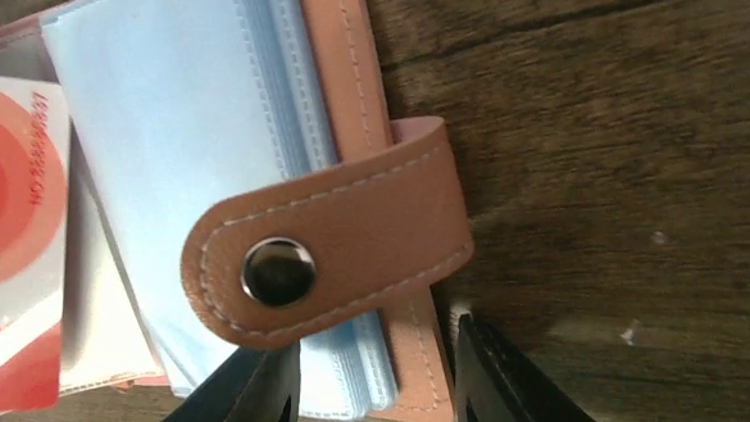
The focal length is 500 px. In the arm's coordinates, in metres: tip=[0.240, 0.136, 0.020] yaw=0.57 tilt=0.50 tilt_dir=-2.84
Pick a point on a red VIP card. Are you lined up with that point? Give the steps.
Red VIP card: at (16, 119)
Spot straight below the gripper: (384, 342)
Offset right in the picture ≈ -0.088 m
Offset up in the picture ≈ 0.039 m
Picture right, in the arm's axes = (cos(yaw), sin(yaw)) = (cos(0.57), sin(0.57)) = (0.842, 0.540)
Picture up, in the arm's axes = (-sin(yaw), cos(yaw)) = (-0.540, 0.842)
Move = offset right × picture right + offset up × picture up = -0.088 × (0.842, 0.540) + 0.039 × (-0.540, 0.842) = (-0.095, -0.015) m
Goal = tip + move = (0.240, 0.136) + (-0.095, -0.015) = (0.145, 0.121) m
Length of the move = √((-0.095)² + (-0.015)²) = 0.096 m
Lined up (within 0.02 m)? 0.096 ≥ 0.02, so no
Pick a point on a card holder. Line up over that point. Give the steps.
Card holder: at (380, 218)
Spot straight below the gripper: (384, 342)
Offset right in the picture ≈ 0.008 m
Offset up in the picture ≈ 0.034 m
Picture right, in the arm's axes = (cos(yaw), sin(yaw)) = (cos(0.57), sin(0.57)) = (0.842, 0.540)
Picture up, in the arm's axes = (-sin(yaw), cos(yaw)) = (-0.540, 0.842)
Move = offset right × picture right + offset up × picture up = 0.008 × (0.842, 0.540) + 0.034 × (-0.540, 0.842) = (-0.012, 0.033) m
Goal = tip + move = (0.240, 0.136) + (-0.012, 0.033) = (0.228, 0.169) m
Length of the move = √((-0.012)² + 0.033²) = 0.035 m
Lined up already (within 0.02 m)? 0.035 ≥ 0.02, so no
